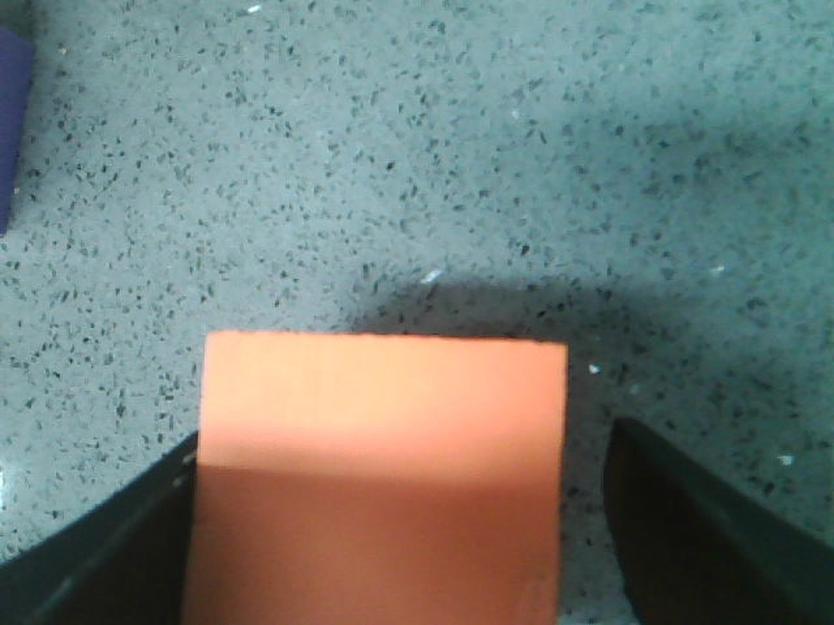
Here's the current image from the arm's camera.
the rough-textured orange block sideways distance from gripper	0.8 centimetres to the left
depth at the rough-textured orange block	9.9 centimetres
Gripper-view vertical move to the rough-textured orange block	Up
